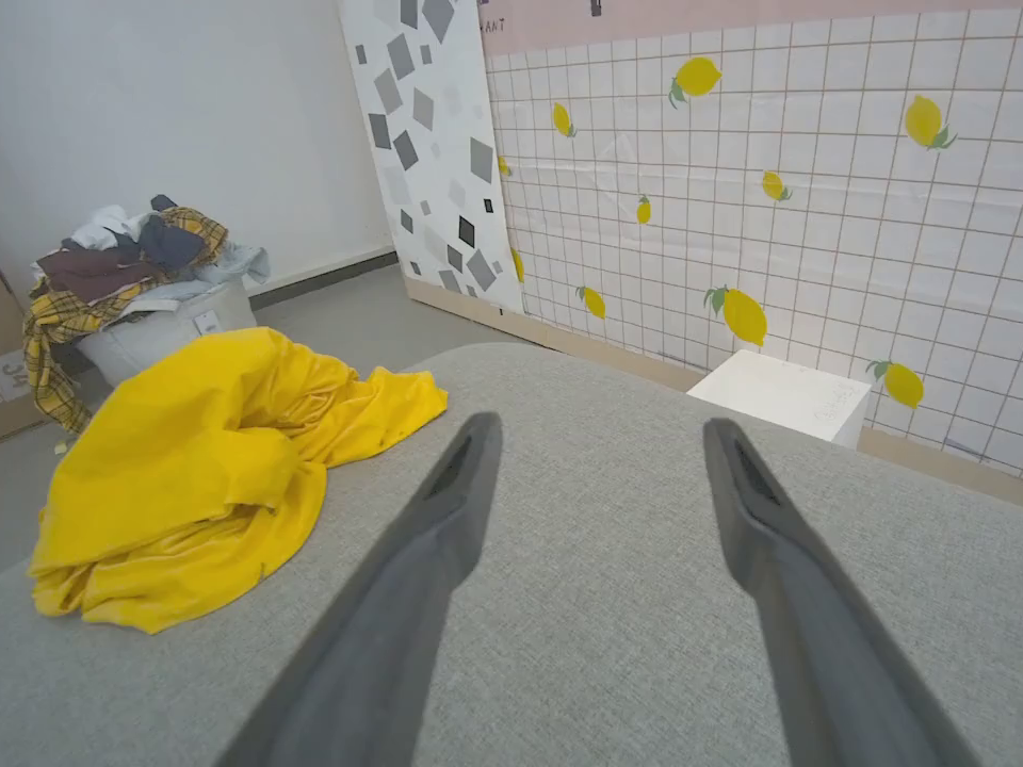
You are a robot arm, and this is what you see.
### Please report the distance between the lens and the cloth @ (179, 515). Give it in mm.
roughly 273 mm

### Please report the distance between the lens and the garment @ (94, 273). Give it in mm.
roughly 1005 mm

### Grasp planning: width of the cloth @ (179, 515) (mm)?
roughly 137 mm

### how far away is the garment @ (94, 273) from the cloth @ (179, 515)
Give it in mm.
roughly 1092 mm

